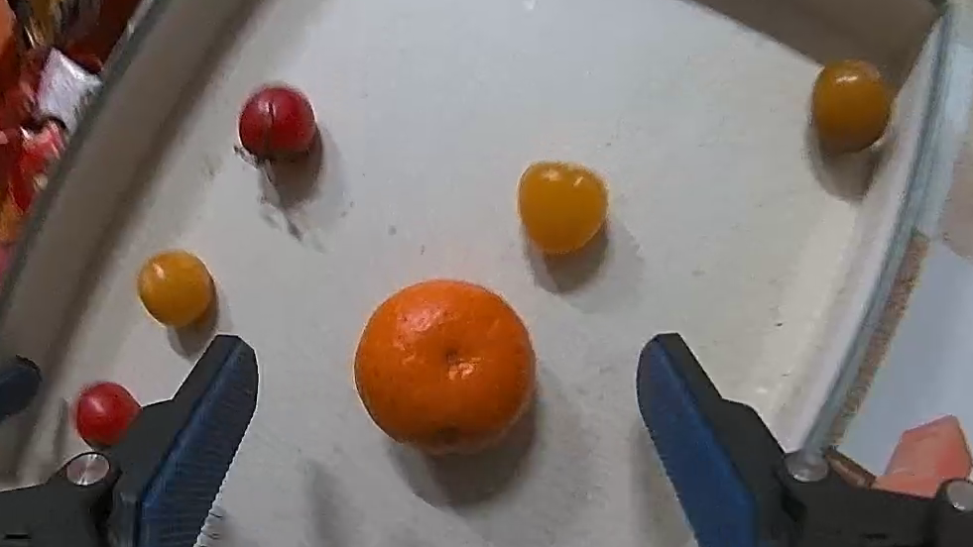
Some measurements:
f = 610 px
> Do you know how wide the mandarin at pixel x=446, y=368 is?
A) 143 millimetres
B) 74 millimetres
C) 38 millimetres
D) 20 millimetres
C
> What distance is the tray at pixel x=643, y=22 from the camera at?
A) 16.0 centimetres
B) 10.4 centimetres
A
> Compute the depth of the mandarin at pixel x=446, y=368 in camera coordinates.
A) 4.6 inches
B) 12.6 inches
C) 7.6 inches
A
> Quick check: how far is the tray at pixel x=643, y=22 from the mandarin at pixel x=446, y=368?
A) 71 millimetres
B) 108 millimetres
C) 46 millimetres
B
